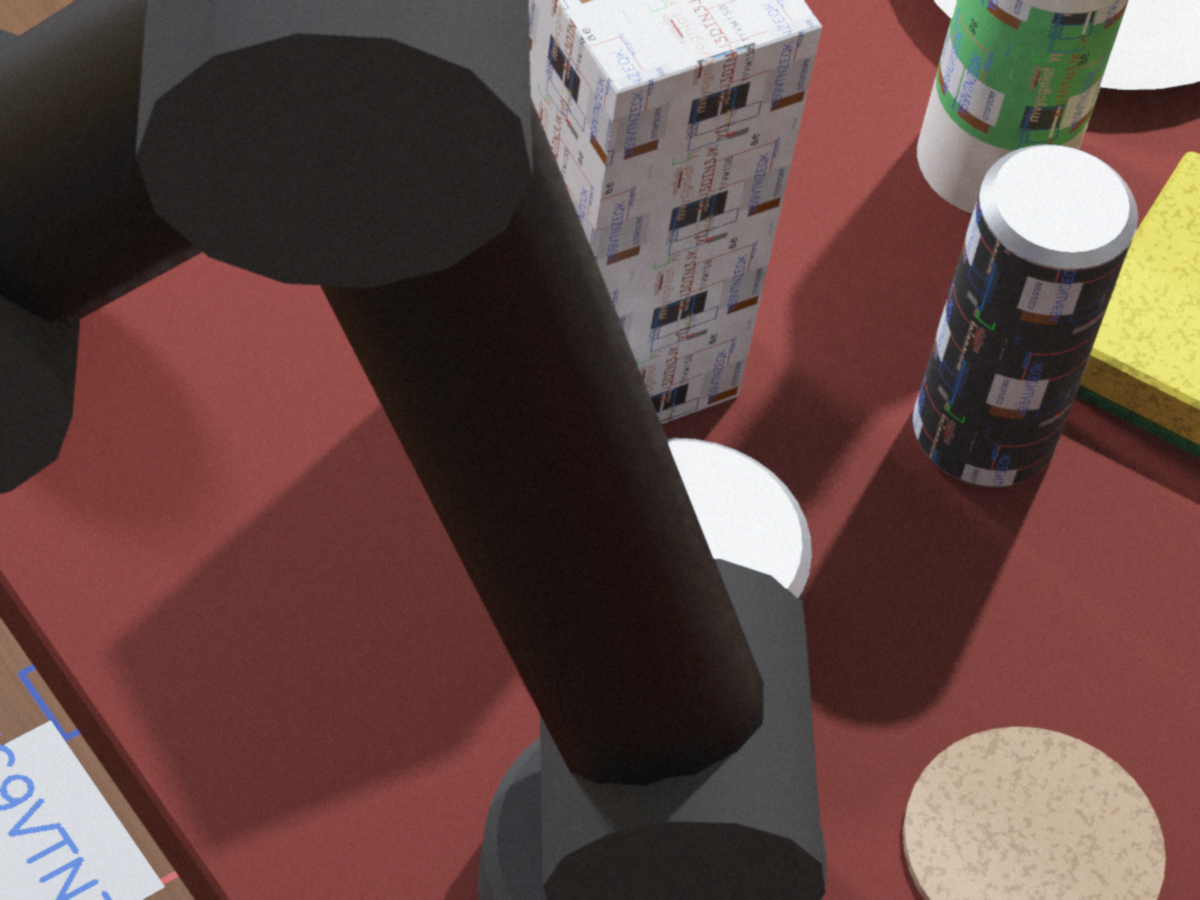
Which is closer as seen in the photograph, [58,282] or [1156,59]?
[58,282]

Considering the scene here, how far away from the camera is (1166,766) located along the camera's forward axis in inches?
44.15

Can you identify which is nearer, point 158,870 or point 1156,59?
point 1156,59

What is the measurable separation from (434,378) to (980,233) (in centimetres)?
35.1

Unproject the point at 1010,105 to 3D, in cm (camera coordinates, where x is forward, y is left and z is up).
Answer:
(120.4, -15.0, 12.6)

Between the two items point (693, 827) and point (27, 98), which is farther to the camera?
point (693, 827)

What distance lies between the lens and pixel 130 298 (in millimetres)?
1193

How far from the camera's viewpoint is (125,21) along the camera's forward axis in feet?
2.370

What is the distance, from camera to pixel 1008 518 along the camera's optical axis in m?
1.175

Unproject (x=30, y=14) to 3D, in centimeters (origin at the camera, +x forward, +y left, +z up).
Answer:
(217.9, 37.7, 28.9)

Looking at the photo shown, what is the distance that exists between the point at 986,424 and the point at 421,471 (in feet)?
1.185

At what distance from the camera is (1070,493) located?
118.4cm

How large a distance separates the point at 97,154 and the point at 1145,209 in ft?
2.050

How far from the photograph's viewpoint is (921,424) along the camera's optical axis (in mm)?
1179

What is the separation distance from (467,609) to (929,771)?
0.167m

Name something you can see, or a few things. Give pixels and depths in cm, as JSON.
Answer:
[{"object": "can", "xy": [1023, 313], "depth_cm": 109.7}]

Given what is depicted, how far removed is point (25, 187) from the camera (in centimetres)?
74.5

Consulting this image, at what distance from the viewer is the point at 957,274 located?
112.1 centimetres
